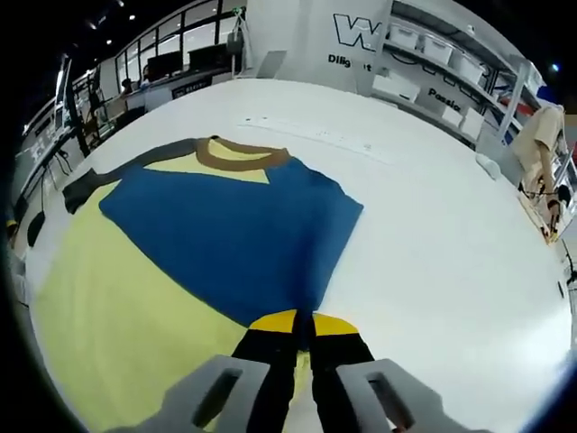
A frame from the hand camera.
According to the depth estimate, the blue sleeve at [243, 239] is 14 centimeters from the camera.
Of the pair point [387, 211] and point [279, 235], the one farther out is point [387, 211].
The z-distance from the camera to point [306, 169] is 21 centimeters.
